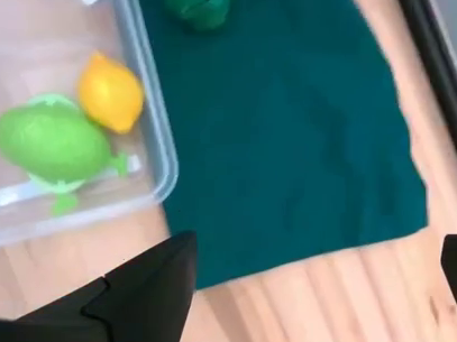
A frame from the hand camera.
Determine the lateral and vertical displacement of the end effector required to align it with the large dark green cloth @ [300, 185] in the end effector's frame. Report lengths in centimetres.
right 0.4 cm; down 5.5 cm
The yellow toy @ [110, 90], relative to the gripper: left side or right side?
left
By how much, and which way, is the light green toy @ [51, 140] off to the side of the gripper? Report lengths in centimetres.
left 15.9 cm
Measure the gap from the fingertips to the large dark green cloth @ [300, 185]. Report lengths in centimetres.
~20.8 cm
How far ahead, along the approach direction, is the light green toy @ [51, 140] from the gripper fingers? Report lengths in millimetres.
~132 mm
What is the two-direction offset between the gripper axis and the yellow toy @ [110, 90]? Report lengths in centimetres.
left 12.9 cm; up 3.0 cm
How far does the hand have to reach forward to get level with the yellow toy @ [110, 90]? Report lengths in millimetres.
~162 mm
